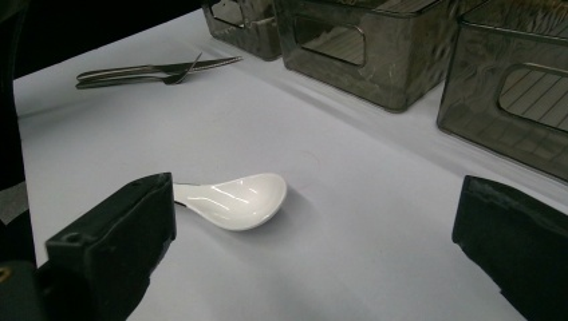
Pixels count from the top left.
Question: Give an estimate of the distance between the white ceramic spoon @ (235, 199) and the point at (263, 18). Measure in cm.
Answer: The straight-line distance between the white ceramic spoon @ (235, 199) and the point at (263, 18) is 21.3 cm.

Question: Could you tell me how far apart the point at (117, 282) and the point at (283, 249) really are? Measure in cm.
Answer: Between the point at (117, 282) and the point at (283, 249), the distance is 11.4 cm.

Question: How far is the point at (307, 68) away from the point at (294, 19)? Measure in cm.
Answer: From the point at (307, 68) to the point at (294, 19) it is 4.7 cm.

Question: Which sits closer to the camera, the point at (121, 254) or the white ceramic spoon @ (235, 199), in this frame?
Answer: Looking at the point at (121, 254) and the white ceramic spoon @ (235, 199), what sits nearer the lens is the point at (121, 254).

